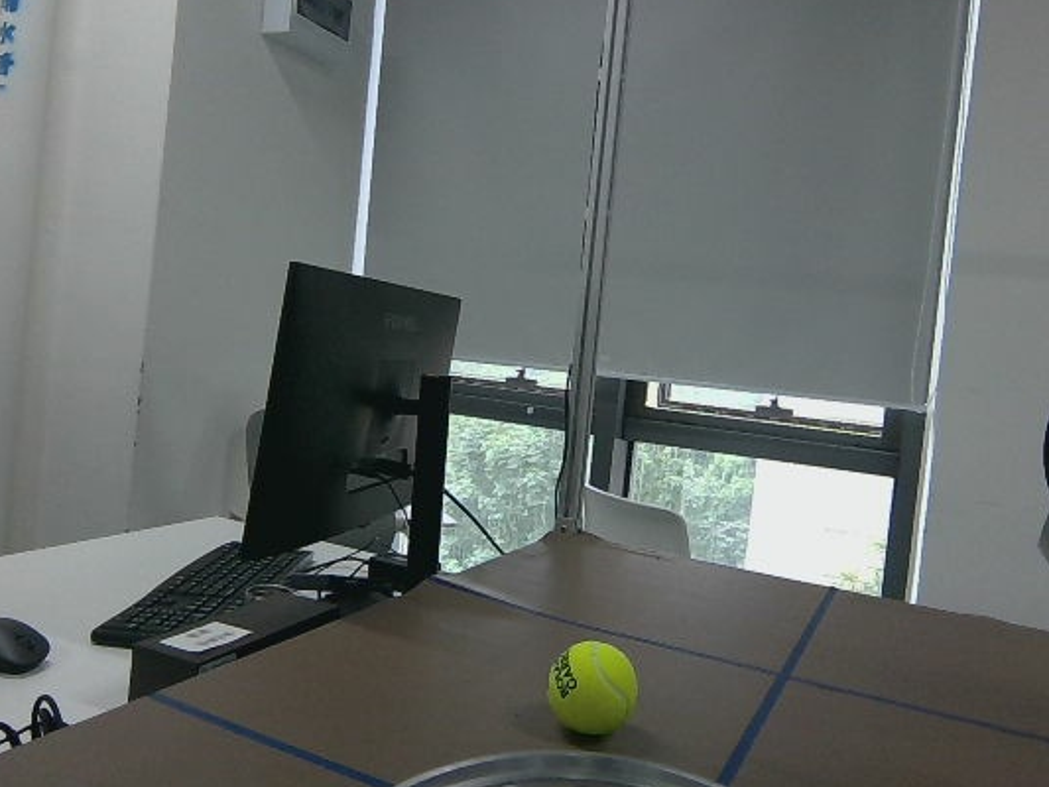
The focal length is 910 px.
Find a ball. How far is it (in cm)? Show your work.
Location: (593, 687)
Edge pixels: (592, 642), (592, 734)
Size in the image = 734 − 642 = 92 px
Physical size ≈ 6.5 cm
Depth = focal length × physical size / size in the image = 910 × 6.5 / 92 = 64.3 cm
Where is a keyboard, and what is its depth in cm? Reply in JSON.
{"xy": [205, 589], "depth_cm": 120.0}
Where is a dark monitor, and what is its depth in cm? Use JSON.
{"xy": [341, 465], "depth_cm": 108.7}
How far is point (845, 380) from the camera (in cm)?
234.1
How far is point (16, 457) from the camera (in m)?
2.31
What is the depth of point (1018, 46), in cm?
214.5
